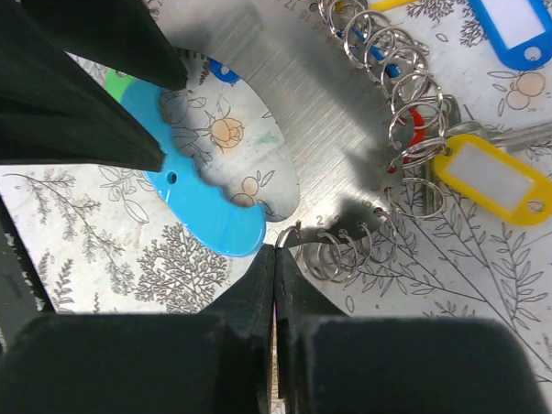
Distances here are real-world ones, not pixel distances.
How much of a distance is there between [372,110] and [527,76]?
6.3 centimetres

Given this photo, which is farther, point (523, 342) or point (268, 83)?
point (268, 83)

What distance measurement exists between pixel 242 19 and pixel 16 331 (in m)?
0.236

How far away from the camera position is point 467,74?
151 millimetres

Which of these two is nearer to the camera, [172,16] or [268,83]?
[268,83]

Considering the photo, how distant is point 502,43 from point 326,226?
0.104m

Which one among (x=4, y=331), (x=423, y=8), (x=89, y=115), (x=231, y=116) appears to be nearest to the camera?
(x=89, y=115)

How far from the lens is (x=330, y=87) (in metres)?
0.159

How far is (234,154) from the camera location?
0.186 metres

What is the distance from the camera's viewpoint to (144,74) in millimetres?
184

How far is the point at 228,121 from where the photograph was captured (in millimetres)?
188

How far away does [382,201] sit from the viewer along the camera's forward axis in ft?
0.497

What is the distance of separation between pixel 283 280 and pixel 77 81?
0.095 metres

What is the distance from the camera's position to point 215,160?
0.189 meters

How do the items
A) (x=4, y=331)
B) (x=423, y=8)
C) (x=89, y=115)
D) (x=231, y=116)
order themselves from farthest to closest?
(x=4, y=331) → (x=231, y=116) → (x=423, y=8) → (x=89, y=115)

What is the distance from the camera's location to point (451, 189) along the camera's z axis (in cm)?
15.1

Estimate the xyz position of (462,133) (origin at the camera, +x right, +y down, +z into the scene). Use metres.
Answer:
(0.078, -0.031, 0.148)

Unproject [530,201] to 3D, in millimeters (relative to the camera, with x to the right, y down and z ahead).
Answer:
(100, -2, 139)

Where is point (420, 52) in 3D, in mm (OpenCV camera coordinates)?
(61, -65, 151)

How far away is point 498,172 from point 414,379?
0.139m

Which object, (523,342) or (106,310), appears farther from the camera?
(106,310)

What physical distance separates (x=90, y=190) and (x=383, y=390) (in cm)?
22.4

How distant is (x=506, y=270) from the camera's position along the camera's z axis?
142 mm
